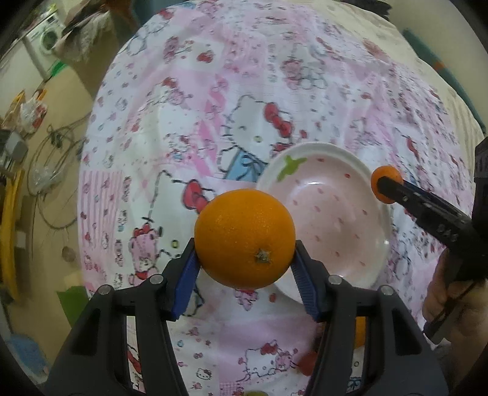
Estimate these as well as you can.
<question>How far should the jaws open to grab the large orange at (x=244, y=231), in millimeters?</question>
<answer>~55 millimeters.</answer>
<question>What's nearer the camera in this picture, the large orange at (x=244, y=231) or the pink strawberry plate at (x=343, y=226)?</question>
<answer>The large orange.</answer>
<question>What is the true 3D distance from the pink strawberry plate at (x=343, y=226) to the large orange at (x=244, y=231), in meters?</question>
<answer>~0.18 meters.</answer>
